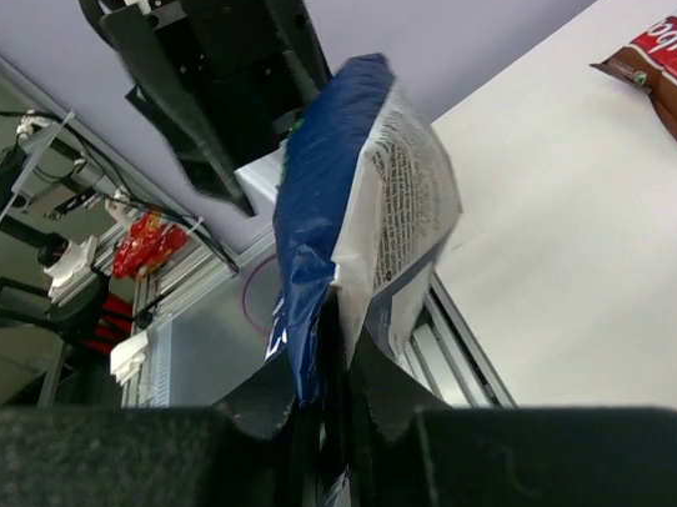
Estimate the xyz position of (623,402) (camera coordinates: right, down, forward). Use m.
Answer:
(0.249, 0.130, 0.421)

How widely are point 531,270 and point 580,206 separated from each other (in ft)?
0.317

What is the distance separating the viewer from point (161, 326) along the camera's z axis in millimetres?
972

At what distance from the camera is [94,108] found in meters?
0.732

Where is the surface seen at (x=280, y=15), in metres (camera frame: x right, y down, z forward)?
(-0.030, -0.123, 0.253)

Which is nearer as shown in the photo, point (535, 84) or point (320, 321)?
point (320, 321)

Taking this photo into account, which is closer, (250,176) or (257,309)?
(250,176)

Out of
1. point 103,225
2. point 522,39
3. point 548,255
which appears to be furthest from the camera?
point 103,225

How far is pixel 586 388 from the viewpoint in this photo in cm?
44.7

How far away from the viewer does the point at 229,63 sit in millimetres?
259

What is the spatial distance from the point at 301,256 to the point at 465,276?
0.527m

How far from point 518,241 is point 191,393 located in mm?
550

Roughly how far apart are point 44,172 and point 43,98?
0.157 meters

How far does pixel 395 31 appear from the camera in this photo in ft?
2.544

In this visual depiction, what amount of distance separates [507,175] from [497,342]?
25.1 cm

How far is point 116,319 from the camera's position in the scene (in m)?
1.922

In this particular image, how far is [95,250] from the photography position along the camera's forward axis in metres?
1.413

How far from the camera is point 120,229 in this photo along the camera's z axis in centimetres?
140.8

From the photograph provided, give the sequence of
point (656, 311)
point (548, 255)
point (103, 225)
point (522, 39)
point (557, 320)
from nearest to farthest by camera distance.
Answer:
point (656, 311) → point (557, 320) → point (548, 255) → point (522, 39) → point (103, 225)

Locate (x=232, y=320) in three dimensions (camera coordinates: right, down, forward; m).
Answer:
(-0.182, 0.115, 0.841)

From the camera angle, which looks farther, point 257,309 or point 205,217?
point 205,217

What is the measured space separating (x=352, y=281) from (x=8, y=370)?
11.688ft

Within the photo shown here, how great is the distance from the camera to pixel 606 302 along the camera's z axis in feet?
1.582
